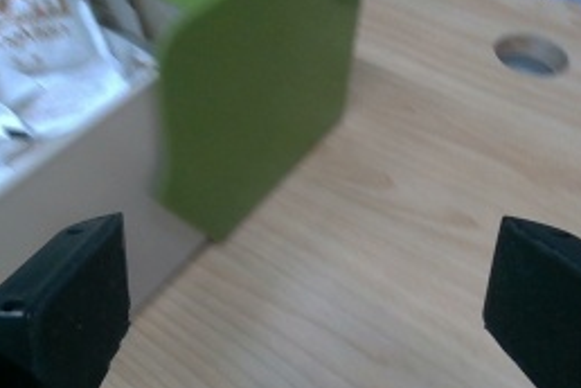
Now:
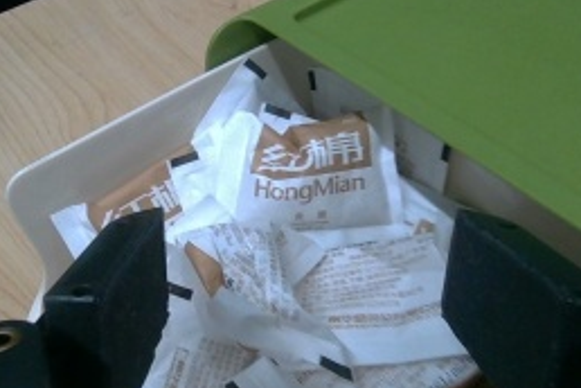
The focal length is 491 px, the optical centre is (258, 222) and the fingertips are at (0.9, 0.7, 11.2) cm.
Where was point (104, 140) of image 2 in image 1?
out of view
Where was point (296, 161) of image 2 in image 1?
[5, 16]
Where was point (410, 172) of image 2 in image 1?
[115, 24]
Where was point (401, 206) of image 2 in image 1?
[108, 48]
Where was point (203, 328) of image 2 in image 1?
out of view
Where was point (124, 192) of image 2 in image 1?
out of view
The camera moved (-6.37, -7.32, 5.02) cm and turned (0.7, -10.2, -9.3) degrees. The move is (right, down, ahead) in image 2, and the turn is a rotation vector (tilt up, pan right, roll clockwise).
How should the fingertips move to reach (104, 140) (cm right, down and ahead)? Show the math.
Match in image 1: out of view, so can't triangulate
Depth by eye ≈ 16.1 cm
Right of the camera = (x - centre x) * depth / focal length = (104 - 258) * 16.1 / 491 = -5.0 cm
Down from the camera = (y - centre y) * depth / focal length = (140 - 222) * 16.1 / 491 = -2.7 cm
From the fingertips = (right, down, depth) - fingertips = (-5.0, -2.7, 16.1) - (0.9, 0.7, 11.2) = (-5.9, -3.4, 4.9) cm
Between the fingers? no
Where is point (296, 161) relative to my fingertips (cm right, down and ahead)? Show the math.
Match in image 1: (5, 16)
Lens distortion: small
With the camera's turn undone = (5, 16) rotated by (-0.7, 10.2, 9.3) degrees = (140, 7)
Shift in x = 140 - 296 = -156 px
Pixels from centre = 140 - 258 = -118 px
Depth = (focal length * move right - pixels from centre * move ahead) / shift = (491 * (-6.37) - (-118) * 5.02) / (-156) = (-3127.67 - (-592.36)) / (-156) = -2535.31 / (-156) = 16.3 cm
Right of the camera = (x - centre x) * depth / focal length = (296 - 258) * 16.3 / 491 = 1.3 cm
Down from the camera = (y - centre y) * depth / focal length = (161 - 222) * 16.3 / 491 = -2.0 cm
From the fingertips = (right, down, depth) - fingertips = (1.3, -2.0, 16.3) - (0.9, 0.7, 11.2) = (0.4, -2.7, 5.1) cm
Between the fingers? no
